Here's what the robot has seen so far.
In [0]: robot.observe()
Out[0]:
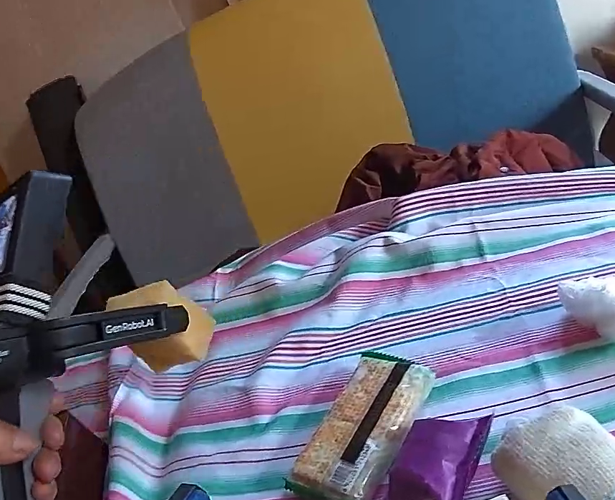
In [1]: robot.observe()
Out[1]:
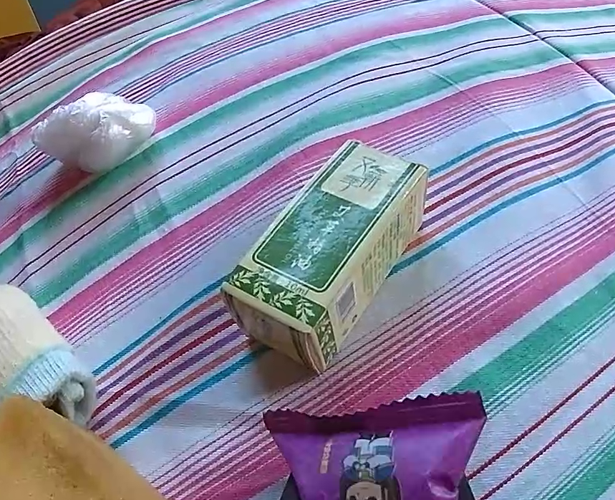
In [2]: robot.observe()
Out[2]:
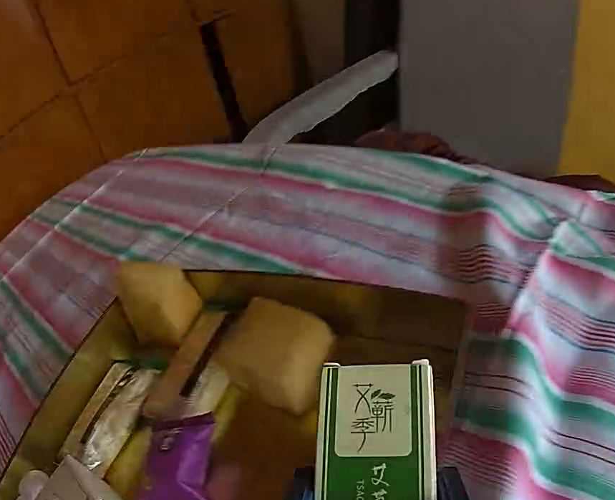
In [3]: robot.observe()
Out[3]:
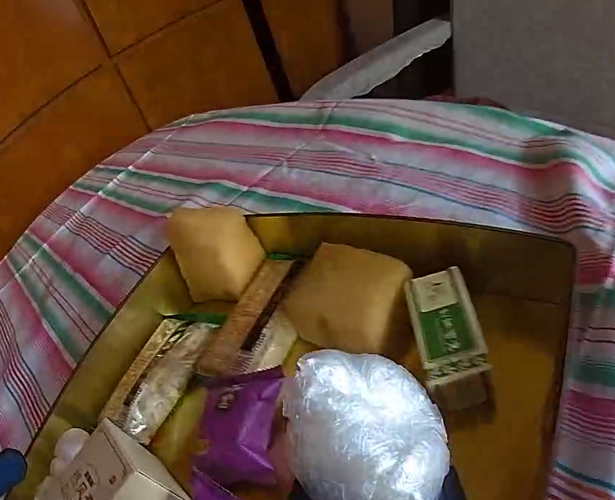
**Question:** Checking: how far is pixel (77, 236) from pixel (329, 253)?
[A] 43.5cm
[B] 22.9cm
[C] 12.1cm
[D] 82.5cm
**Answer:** A

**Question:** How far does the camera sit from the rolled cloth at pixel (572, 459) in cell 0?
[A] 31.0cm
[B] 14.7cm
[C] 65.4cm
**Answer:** B

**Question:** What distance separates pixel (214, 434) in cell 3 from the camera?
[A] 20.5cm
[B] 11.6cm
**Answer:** A

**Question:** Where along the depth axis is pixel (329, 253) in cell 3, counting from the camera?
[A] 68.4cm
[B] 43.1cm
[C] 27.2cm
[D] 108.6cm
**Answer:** C

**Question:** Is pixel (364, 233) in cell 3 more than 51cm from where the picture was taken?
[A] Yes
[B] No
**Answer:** B

